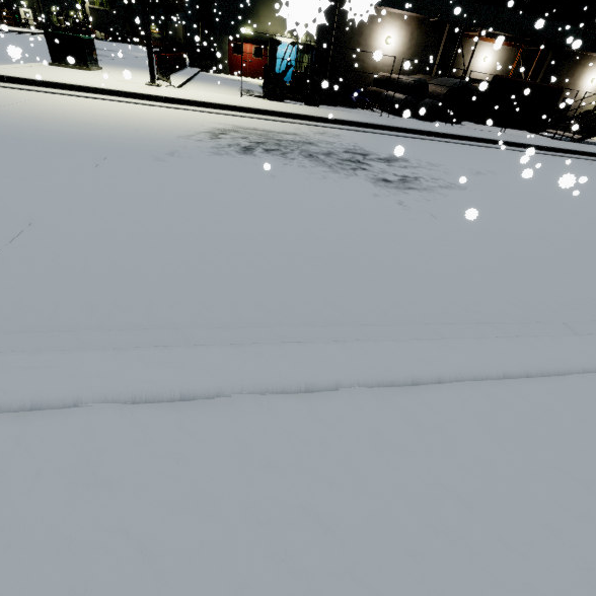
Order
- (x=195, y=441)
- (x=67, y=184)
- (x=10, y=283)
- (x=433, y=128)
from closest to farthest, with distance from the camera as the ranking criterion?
(x=195, y=441)
(x=10, y=283)
(x=67, y=184)
(x=433, y=128)

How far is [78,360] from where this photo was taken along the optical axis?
1.69 meters

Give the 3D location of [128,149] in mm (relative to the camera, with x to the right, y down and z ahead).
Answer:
(-3091, -2702, 6039)

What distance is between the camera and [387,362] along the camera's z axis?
1.96m

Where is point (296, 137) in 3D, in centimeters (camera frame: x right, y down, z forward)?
(-3, -450, 923)

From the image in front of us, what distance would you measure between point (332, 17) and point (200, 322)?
23156mm

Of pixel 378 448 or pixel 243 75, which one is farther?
pixel 243 75

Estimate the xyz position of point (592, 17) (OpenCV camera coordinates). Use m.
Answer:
(17.97, -17.05, 19.86)

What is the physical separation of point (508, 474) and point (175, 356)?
177 centimetres

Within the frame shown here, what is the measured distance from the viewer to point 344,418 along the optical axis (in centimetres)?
164

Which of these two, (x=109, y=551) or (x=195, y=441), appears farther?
(x=195, y=441)

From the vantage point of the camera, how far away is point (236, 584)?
106 centimetres

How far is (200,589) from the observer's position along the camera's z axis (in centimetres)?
105

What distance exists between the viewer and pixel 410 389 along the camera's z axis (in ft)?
6.10

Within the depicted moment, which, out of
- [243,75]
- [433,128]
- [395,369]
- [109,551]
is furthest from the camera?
[243,75]

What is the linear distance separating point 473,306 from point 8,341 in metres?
3.68

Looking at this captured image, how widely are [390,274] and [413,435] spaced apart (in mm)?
2135

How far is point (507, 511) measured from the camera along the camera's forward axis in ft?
4.47

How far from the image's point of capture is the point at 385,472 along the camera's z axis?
1.43 metres

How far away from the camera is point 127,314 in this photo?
8.07 feet

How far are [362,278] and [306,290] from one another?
0.68 metres

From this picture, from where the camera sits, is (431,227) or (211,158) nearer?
(431,227)

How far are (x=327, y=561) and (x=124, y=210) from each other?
405 centimetres
